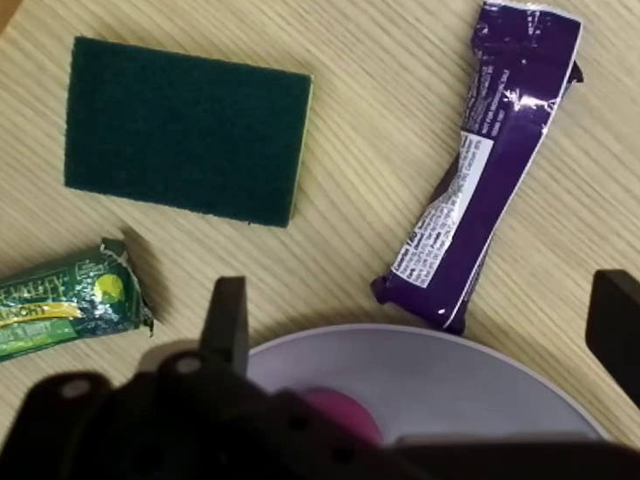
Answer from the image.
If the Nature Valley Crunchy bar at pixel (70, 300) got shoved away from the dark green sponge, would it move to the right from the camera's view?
no

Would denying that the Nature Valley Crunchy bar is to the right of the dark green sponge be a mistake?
no

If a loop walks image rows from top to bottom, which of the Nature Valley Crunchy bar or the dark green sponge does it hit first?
the dark green sponge

